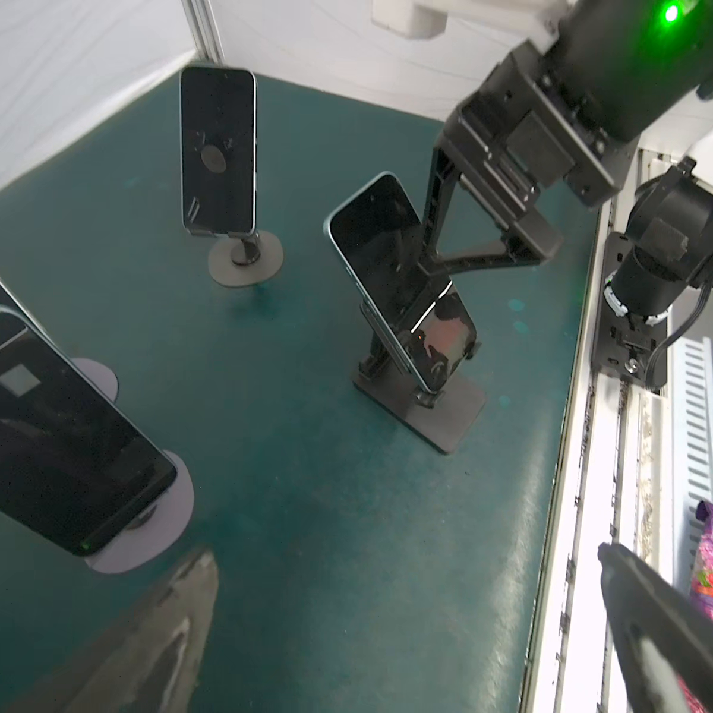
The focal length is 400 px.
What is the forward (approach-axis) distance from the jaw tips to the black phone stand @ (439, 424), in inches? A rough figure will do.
9 inches in the pointing direction.

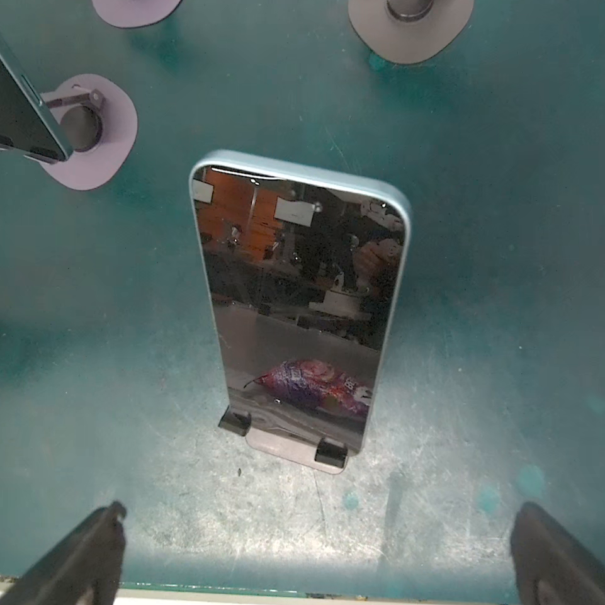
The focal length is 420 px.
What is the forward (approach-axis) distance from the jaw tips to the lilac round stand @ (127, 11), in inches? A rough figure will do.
13 inches in the pointing direction.

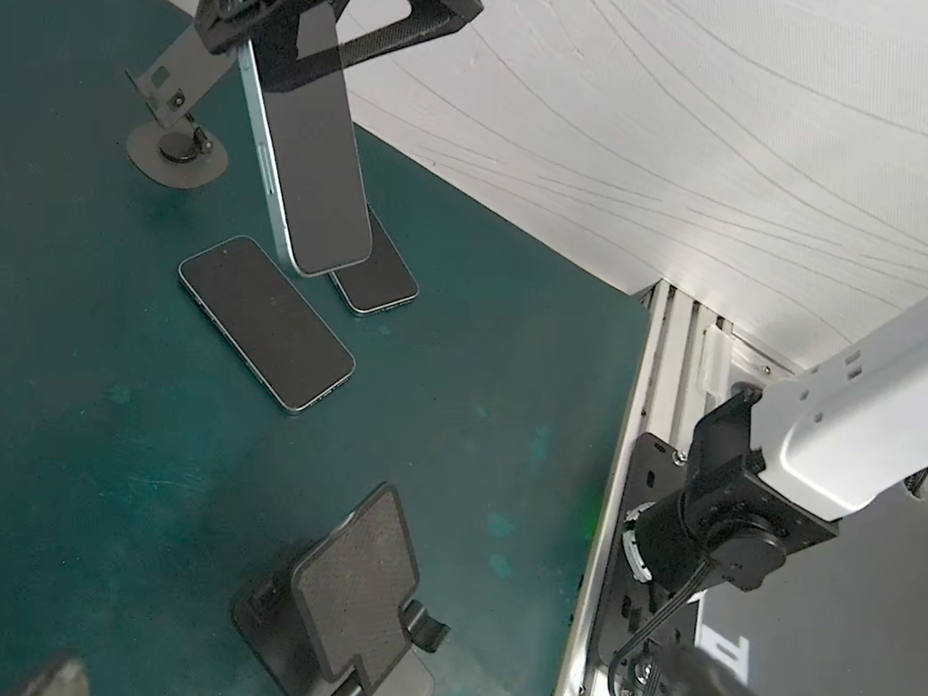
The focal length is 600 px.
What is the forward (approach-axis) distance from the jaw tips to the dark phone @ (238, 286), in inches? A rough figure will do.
15 inches in the pointing direction.

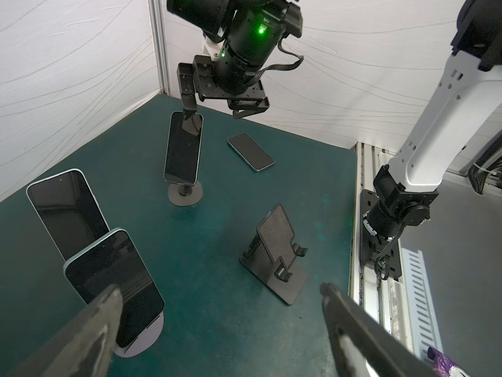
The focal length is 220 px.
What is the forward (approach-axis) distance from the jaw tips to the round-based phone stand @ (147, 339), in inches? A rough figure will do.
5 inches in the pointing direction.

